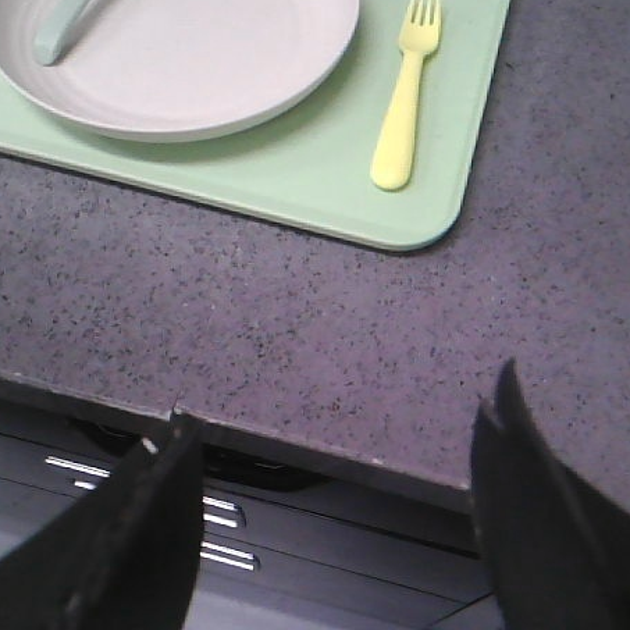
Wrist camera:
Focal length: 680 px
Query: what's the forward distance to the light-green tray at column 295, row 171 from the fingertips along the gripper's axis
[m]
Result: 0.283 m
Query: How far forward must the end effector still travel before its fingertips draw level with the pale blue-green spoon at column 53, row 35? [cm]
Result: 33.7 cm
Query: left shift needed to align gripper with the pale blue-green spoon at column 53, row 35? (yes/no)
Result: Yes
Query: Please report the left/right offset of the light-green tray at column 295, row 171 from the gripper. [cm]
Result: 1.7 cm left
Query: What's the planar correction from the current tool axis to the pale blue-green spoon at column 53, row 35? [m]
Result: 0.162 m left, then 0.063 m up
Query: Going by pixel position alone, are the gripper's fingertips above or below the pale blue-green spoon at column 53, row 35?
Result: Below
